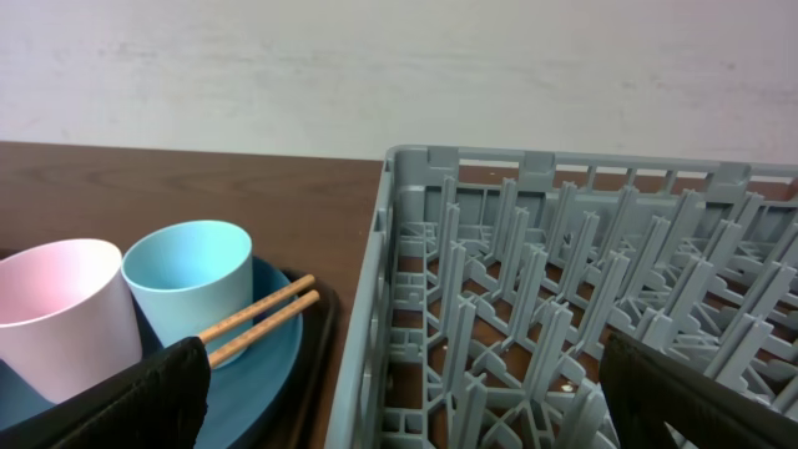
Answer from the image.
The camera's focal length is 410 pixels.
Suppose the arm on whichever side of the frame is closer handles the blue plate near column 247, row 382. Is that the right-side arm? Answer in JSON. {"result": "no"}
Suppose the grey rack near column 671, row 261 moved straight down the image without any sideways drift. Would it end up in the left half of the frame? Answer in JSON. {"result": "no"}
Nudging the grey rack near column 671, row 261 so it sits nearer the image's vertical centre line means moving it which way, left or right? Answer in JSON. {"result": "left"}
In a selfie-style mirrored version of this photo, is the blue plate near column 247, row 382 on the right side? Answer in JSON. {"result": "yes"}
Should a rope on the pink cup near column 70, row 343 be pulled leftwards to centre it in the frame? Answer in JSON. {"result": "no"}
